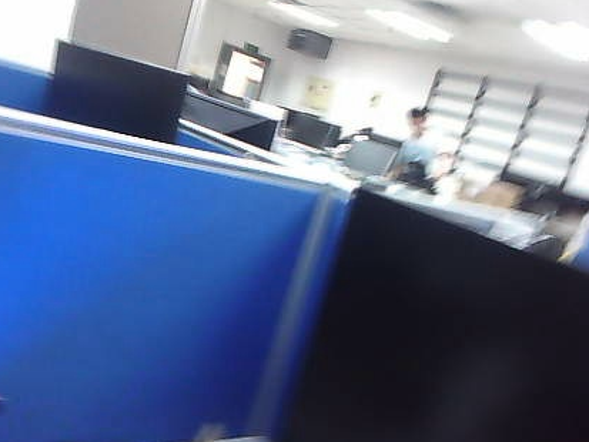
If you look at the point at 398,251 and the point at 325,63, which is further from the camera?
the point at 325,63

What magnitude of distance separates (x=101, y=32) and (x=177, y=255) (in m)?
2.584

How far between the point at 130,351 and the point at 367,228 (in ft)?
1.344

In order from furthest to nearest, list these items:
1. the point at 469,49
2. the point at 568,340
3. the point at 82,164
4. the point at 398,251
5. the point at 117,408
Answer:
the point at 469,49
the point at 117,408
the point at 82,164
the point at 398,251
the point at 568,340

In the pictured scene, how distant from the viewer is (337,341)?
72.2 centimetres

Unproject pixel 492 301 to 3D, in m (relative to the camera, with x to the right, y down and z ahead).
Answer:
(0.181, 0.074, 0.611)

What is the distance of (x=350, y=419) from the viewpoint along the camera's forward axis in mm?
704

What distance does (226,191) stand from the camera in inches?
36.32

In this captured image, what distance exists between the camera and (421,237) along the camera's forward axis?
0.662 meters

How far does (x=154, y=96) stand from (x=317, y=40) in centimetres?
618.9

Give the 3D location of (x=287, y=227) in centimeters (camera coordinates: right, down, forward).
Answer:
(-1.1, 1.0, 101.7)

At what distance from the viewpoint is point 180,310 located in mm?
936

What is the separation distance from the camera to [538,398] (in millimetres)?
580

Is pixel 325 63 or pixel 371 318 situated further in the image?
pixel 325 63

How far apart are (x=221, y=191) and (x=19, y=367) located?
0.356m

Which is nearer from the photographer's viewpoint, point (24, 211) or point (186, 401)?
point (24, 211)

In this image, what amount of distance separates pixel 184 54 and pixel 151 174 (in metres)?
2.684

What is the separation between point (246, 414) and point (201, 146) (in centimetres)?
50.4

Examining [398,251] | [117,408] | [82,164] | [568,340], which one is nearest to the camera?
[568,340]

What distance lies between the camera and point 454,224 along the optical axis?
2.099 feet

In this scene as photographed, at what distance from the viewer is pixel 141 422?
37.65 inches

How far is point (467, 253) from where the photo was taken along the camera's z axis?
0.629 metres

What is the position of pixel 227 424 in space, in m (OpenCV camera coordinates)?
(-0.112, 0.339, 1.070)
